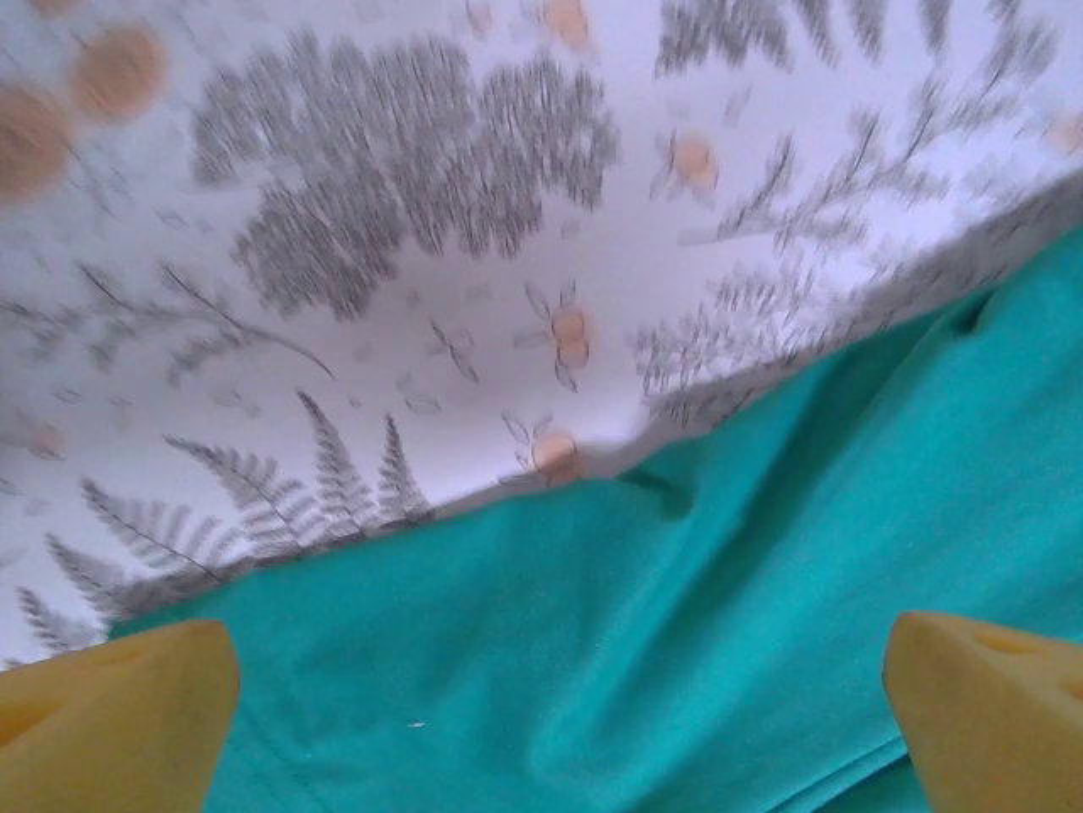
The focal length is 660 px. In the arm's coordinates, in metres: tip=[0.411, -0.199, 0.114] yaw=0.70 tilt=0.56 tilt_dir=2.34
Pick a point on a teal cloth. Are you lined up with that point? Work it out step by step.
Teal cloth: at (652, 639)
Going straight down, the gripper lands at: (572, 570)
Gap right in the image: about 0.020 m
Gap up in the image: about -0.018 m
Image right, in the arm's axes = (cos(yaw), sin(yaw)) = (cos(0.70), sin(0.70)) = (0.765, 0.644)
Image up, in the arm's axes = (-sin(yaw), cos(yaw)) = (-0.644, 0.765)
Move = gap right * image right + gap up * image up = 0.020 * (0.765, 0.644) + (-0.018) * (-0.644, 0.765) = (0.027, -0.001) m
Target = tip + move = (0.411, -0.199) + (0.027, -0.001) = (0.438, -0.200) m
Length of the move = sqrt(0.027^2 + (-0.001)^2) = 0.027 m
Lined up (within 0.02 m)? 0.027 >= 0.02, so no
